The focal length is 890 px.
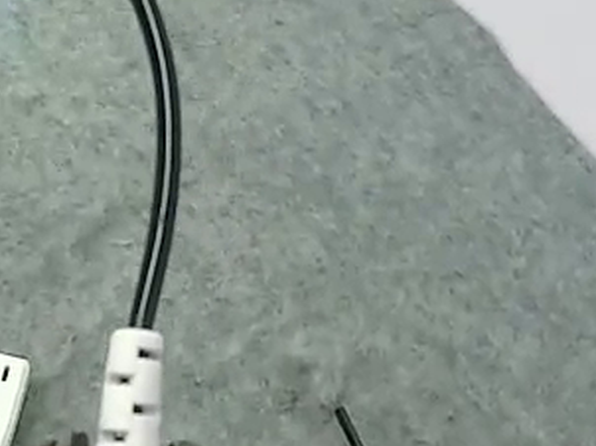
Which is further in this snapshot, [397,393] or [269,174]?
[269,174]

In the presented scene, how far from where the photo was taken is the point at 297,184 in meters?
0.482

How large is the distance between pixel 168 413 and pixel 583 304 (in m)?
0.240

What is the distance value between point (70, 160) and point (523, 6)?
0.976 feet

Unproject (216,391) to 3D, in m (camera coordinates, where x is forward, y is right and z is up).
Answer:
(0.400, -0.037, -0.077)

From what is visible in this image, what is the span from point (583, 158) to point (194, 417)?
0.302m

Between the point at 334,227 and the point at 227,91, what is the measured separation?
10.0 centimetres

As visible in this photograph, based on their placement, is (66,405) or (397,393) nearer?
(66,405)

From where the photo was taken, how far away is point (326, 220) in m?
0.476

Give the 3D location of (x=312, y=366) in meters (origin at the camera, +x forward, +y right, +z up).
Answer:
(0.424, 0.007, -0.068)

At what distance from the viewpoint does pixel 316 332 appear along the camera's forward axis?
1.426 ft

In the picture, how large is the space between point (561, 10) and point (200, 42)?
21.2cm

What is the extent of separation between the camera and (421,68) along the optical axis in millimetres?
562

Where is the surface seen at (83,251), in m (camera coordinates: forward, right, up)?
(0.417, -0.102, -0.013)

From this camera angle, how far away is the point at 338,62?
1.781 ft

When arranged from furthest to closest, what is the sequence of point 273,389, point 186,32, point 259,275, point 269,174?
point 186,32 > point 269,174 > point 259,275 > point 273,389

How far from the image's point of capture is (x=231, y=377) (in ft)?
1.332

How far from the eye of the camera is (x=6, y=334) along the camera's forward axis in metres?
0.381

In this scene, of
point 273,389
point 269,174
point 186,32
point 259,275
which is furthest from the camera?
point 186,32

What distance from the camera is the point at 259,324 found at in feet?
1.400

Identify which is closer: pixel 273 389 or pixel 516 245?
pixel 273 389

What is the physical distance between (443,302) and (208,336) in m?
0.129

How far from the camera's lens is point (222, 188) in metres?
0.465
